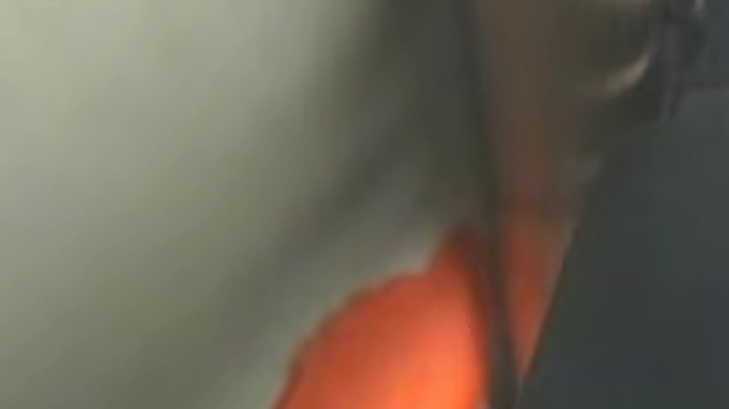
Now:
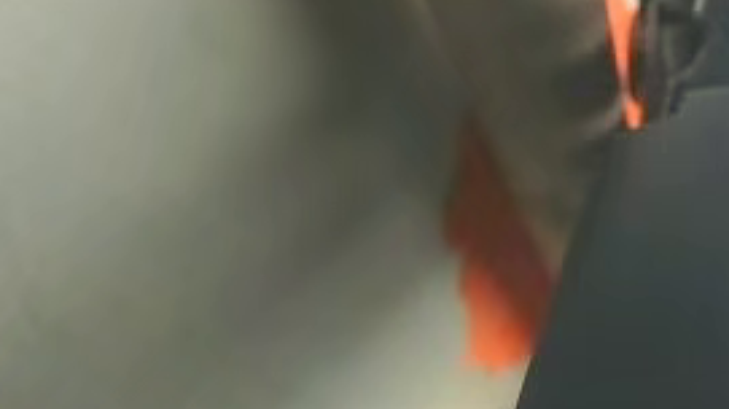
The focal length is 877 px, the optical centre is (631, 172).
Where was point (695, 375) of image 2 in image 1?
on the gripper
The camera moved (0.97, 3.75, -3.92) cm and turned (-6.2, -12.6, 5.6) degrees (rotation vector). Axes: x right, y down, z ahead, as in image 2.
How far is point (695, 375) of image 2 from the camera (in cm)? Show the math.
Same point in image 1: it moves with the camera, so can't triangulate
Depth ≈ 6.1 cm
